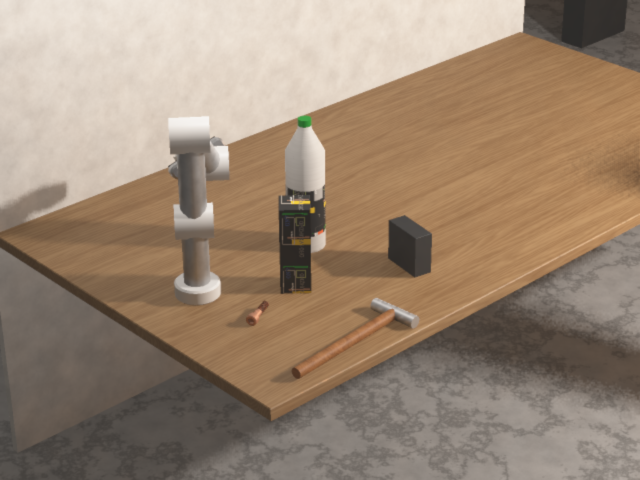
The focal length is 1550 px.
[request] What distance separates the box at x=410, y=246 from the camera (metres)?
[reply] 3.35
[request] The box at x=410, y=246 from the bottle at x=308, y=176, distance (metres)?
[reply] 0.27
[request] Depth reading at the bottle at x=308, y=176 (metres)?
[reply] 3.38
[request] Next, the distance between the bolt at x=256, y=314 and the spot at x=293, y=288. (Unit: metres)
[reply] 0.14
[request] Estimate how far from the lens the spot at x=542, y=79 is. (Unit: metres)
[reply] 4.33
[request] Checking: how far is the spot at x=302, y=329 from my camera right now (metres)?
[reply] 3.19
